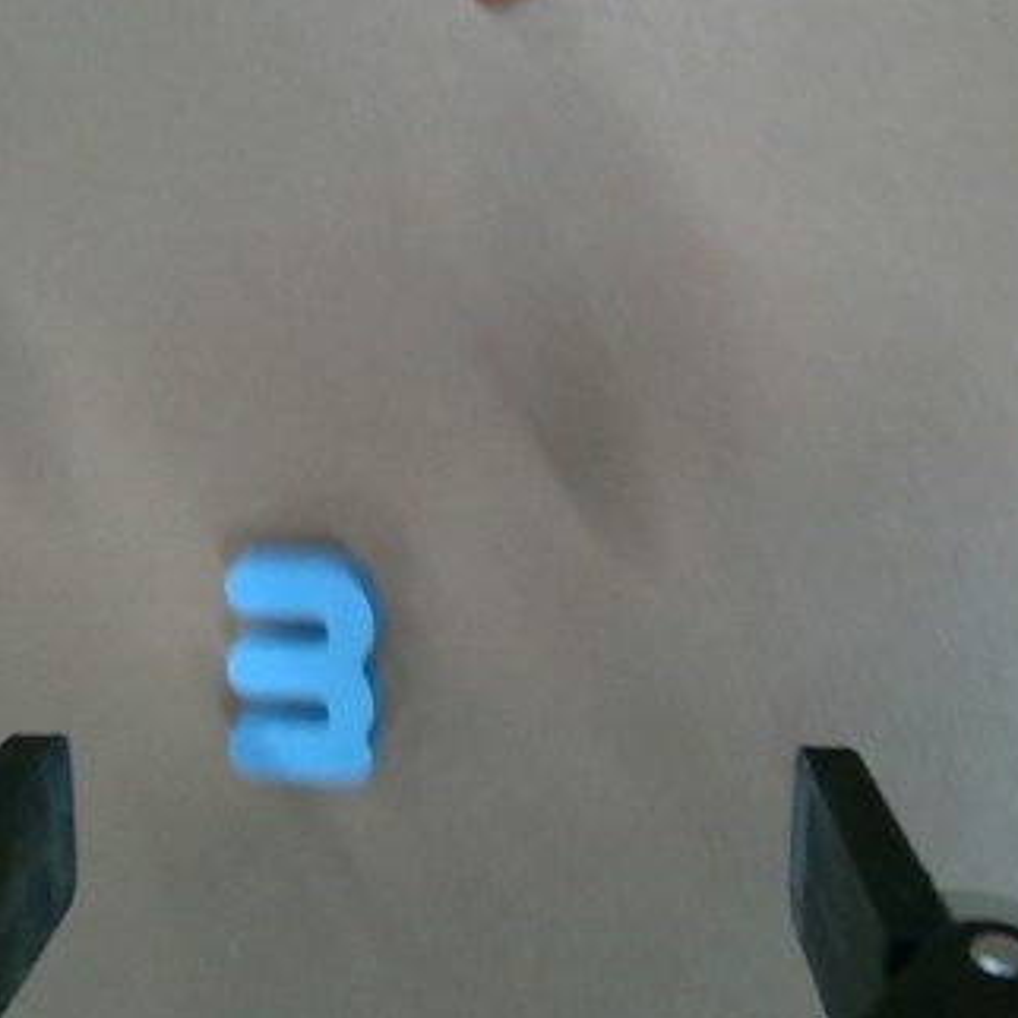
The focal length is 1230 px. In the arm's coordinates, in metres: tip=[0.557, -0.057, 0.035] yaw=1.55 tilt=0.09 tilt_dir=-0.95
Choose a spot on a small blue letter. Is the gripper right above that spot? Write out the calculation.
Small blue letter: at (301, 687)
Where the gripper would land: (468, 679)
Offset right in the picture ~ -0.026 m
Offset up in the picture ~ 0.000 m
Picture right, in the arm's axes = (cos(yaw), sin(yaw)) = (cos(1.55), sin(1.55)) = (0.021, 1.000)
Picture up, in the arm's axes = (-sin(yaw), cos(yaw)) = (-1.000, 0.021)
Move = offset right * picture right + offset up * picture up = -0.026 * (0.021, 1.000) + 0.000 * (-1.000, 0.021) = (-0.001, -0.026) m
Target = tip + move = (0.557, -0.057) + (-0.001, -0.026) = (0.556, -0.083) m
Distance to move = sqrt((-0.001)**2 + (-0.026)**2) = 0.026 m
Lined up (within 0.02 m)? 0.026 >= 0.02, so no
